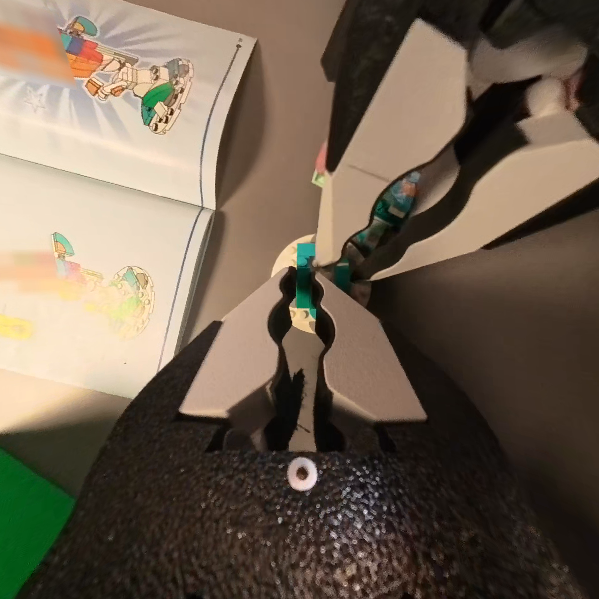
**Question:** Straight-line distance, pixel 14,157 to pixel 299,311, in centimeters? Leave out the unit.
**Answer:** 19.8

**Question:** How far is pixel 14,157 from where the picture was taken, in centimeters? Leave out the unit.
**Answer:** 15.3

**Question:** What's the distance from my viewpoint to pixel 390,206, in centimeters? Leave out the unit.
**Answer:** 15.3

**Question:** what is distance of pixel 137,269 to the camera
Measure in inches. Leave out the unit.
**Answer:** 5.9

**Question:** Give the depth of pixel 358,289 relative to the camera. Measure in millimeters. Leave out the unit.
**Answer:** 155

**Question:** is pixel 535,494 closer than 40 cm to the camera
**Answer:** Yes

